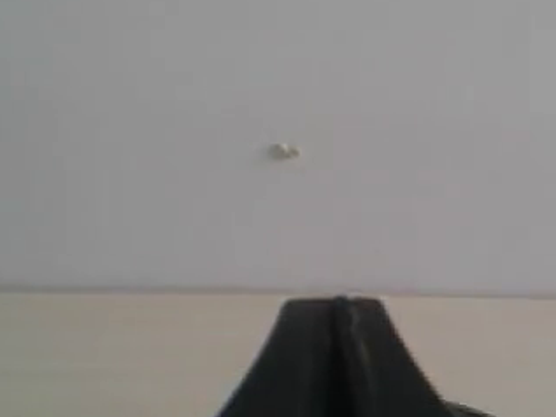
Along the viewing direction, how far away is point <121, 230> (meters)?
0.660 meters.
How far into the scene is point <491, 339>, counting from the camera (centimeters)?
69.1 centimeters.
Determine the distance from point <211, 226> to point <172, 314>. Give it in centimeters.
7.1 centimeters.
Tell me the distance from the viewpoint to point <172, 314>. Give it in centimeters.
66.4 centimeters.
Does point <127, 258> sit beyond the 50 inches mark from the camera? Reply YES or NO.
NO.
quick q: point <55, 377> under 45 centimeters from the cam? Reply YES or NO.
NO.
